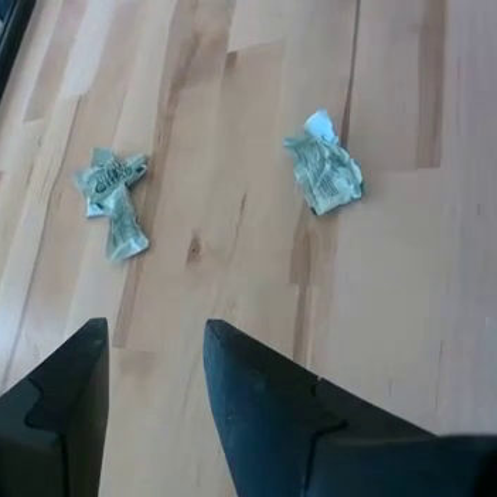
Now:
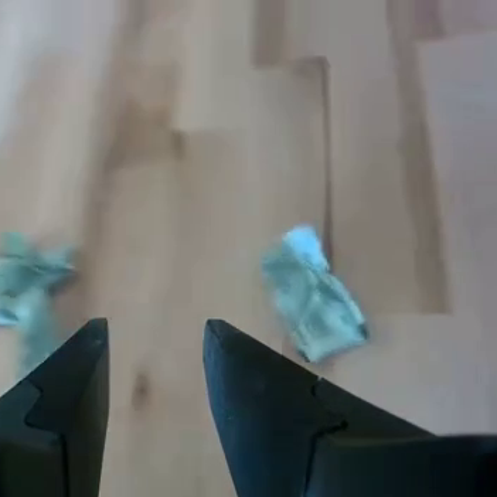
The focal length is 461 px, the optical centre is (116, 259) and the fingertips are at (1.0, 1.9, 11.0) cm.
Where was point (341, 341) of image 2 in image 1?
[344, 198]
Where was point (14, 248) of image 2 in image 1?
[104, 159]
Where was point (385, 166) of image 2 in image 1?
[402, 51]
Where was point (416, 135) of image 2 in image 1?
[436, 16]
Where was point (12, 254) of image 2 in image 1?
[102, 163]
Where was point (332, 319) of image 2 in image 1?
[338, 181]
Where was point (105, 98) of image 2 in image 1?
[175, 33]
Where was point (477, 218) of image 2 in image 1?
[477, 85]
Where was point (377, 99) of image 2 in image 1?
out of view
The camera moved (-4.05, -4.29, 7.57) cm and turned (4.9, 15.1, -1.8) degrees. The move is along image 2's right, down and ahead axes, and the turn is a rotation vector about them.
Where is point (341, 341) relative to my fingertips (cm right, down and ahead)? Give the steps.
In image 1: (344, 198)
Lens distortion: small
Corrected for the turn = (344, 198) rotated by (-4.9, -15.1, 1.8) degrees = (207, 246)
Parallax in x = 207 - 341 = -134 px
Pixels from centre = 207 - 116 = 91 px
Depth = (focal length × move right - pixels from centre × move ahead) / parallax = (461 × (-4.05) - 91 × 7.57) / (-134) = (-1867.05 - 688.87) / (-134) = -2555.92 / (-134) = 19.1 cm
Right of the camera = (x - centre x) × depth / focal length = (341 - 116) × 19.1 / 461 = 9.3 cm
Down from the camera = (y - centre y) × depth / focal length = (341 - 259) × 19.1 / 461 = 3.4 cm
From the fingertips = (right, down, depth) - fingertips = (9.3, 3.4, 19.1) - (1.0, 1.9, 11.0) = (8.3, 1.5, 8.1) cm
Is that point where the fingertips would close? no
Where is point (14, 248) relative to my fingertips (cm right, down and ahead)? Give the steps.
In image 1: (104, 159)
Lens distortion: small
Corrected for the turn = (104, 159) rotated by (-4.9, -15.1, 1.8) degrees = (-18, 194)
Parallax in y = 194 - 248 = -54 px
Pixels from centre = 194 - 259 = -65 px
Depth = (focal length × move down - pixels from centre × move ahead) / parallax = (461 × (-4.29) - (-65) × 7.57) / (-54) = (-1977.69 - (-492.05)) / (-54) = -1485.64 / (-54) = 27.5 cm
Right of the camera = (x - centre x) × depth / focal length = (14 - 116) × 27.5 / 461 = -6.1 cm
Down from the camera = (y - centre y) × depth / focal length = (248 - 259) × 27.5 / 461 = -0.7 cm
From the fingertips = (right, down, depth) - fingertips = (-6.1, -0.7, 27.5) - (1.0, 1.9, 11.0) = (-7.1, -2.6, 16.5) cm
Is that point where the fingertips would close? no
